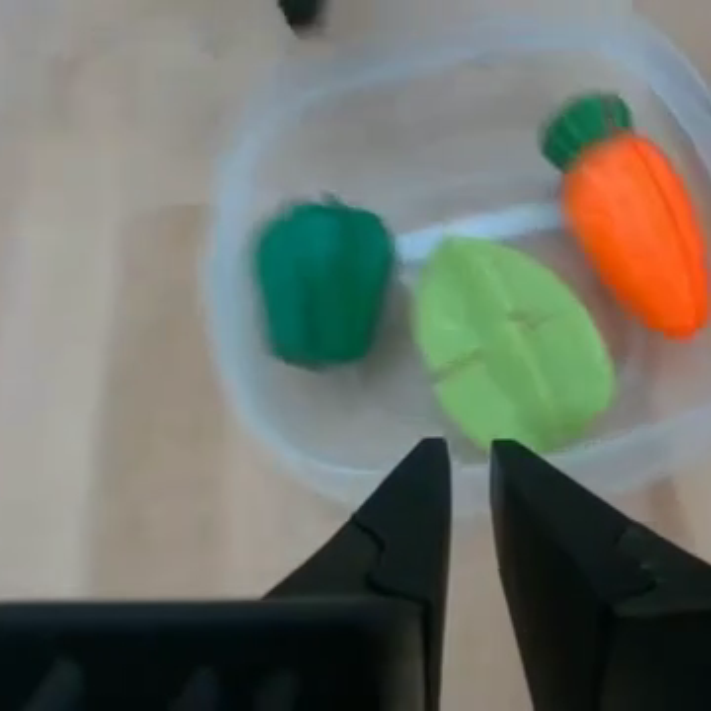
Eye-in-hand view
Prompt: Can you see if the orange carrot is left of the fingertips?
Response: no

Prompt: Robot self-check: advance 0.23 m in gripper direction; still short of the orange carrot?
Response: no

